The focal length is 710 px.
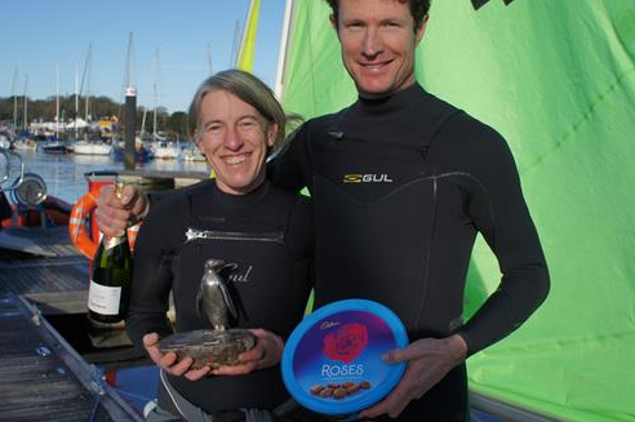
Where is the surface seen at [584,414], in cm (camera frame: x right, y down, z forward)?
(93, 71, 246)

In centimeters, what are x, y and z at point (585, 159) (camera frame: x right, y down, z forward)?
(100, -19, 258)

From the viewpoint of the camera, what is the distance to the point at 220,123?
80.1 inches

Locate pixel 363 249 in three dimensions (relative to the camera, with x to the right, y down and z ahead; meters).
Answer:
(0.13, 0.10, 1.93)

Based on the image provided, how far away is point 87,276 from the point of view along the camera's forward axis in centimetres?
1190

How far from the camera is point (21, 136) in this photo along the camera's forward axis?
75138mm

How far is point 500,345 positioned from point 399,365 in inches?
51.9

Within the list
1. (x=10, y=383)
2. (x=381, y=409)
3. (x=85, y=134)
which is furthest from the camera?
(x=85, y=134)

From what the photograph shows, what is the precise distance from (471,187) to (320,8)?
174 centimetres

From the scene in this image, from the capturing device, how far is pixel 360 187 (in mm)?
1954

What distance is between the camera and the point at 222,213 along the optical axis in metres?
2.09

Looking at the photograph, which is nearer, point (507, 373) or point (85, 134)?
point (507, 373)

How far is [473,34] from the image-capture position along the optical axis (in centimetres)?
287

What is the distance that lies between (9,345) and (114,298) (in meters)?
6.07

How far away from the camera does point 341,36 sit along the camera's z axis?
6.20 ft

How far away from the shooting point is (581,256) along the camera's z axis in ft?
8.54

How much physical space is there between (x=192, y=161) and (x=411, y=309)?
2127 inches

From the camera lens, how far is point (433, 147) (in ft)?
6.20

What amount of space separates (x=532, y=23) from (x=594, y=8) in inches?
9.8

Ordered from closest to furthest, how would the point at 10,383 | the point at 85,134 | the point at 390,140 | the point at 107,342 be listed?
1. the point at 390,140
2. the point at 10,383
3. the point at 107,342
4. the point at 85,134

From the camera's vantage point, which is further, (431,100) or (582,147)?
(582,147)

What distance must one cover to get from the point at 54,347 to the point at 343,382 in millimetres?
6302
